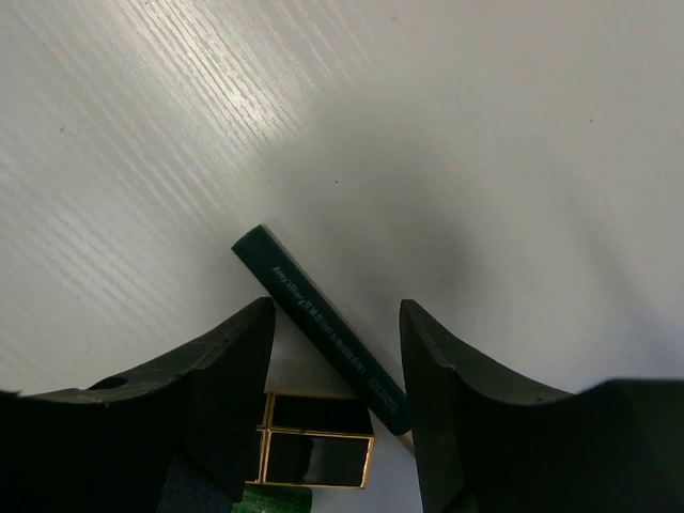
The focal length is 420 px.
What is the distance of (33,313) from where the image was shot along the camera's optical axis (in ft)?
0.46

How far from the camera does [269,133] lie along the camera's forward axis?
0.14 metres

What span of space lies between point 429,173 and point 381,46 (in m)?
0.04

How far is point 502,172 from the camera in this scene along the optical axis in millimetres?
147

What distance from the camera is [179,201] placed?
0.451 feet

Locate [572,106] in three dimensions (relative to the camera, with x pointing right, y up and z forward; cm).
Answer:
(7.6, 5.1, 14.4)

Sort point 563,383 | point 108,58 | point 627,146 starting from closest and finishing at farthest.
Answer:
point 108,58 → point 627,146 → point 563,383

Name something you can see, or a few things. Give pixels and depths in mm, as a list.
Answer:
- black-gold lipstick tube (314, 453): 141 mm
- white table (481, 128): 142 mm
- dark-green pencil (316, 320): 143 mm

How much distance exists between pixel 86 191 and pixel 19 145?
0.89 inches

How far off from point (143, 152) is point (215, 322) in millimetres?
61

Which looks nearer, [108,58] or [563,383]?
[108,58]

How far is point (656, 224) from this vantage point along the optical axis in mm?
157

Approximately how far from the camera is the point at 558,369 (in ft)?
0.55

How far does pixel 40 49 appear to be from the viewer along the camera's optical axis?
12.3 centimetres

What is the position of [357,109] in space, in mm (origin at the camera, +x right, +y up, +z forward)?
(2, 47, 137)

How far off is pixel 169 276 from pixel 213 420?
2.88 inches

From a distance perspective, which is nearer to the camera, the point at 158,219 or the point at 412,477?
the point at 158,219

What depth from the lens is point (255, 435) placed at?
0.13 metres
